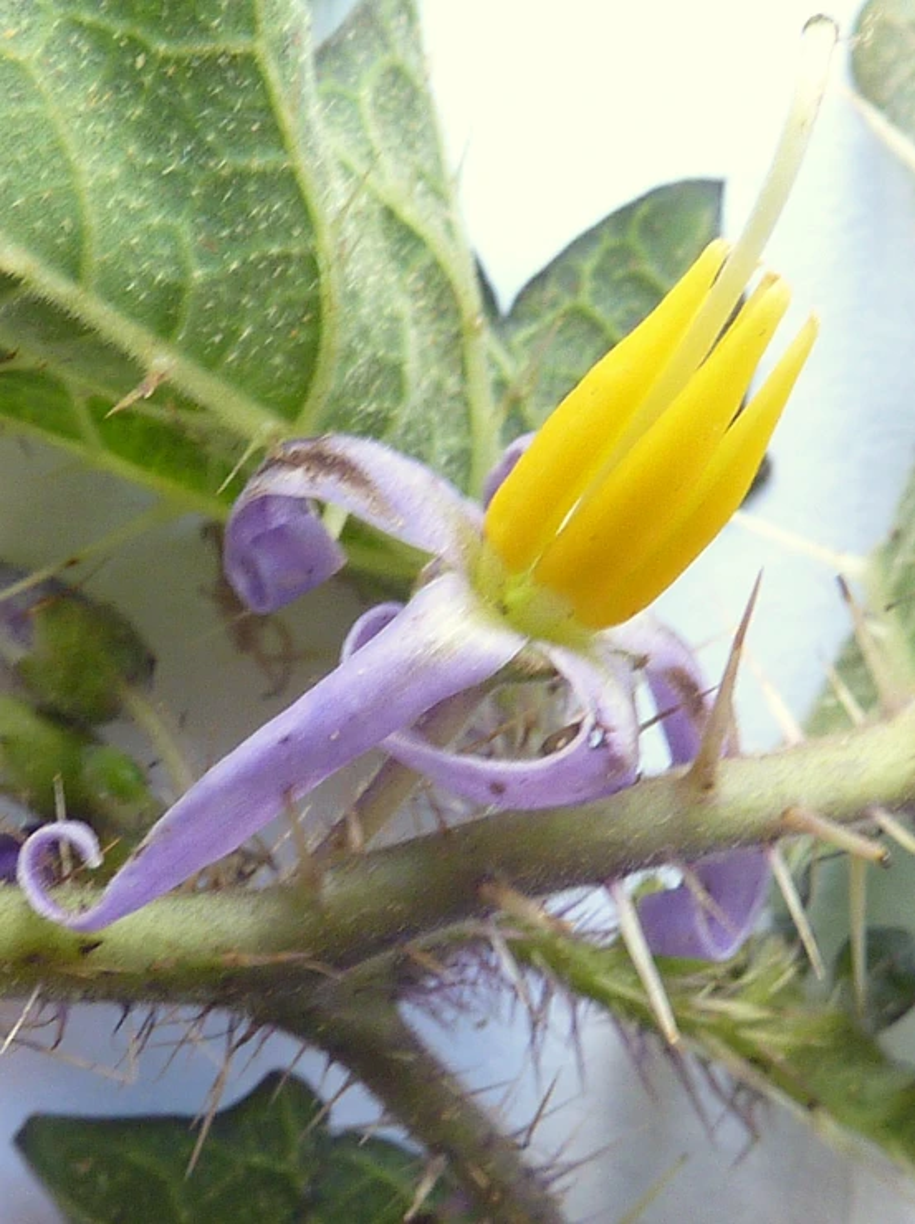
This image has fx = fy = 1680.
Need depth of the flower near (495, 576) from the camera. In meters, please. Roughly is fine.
about 0.04 meters
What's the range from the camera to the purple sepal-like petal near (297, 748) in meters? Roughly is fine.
about 0.03 meters
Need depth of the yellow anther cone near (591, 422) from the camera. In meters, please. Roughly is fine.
about 0.04 meters
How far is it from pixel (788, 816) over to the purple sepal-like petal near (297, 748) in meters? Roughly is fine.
about 0.01 meters
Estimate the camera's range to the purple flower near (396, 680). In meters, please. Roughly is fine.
about 0.03 meters
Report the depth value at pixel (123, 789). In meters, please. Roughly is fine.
about 0.05 meters
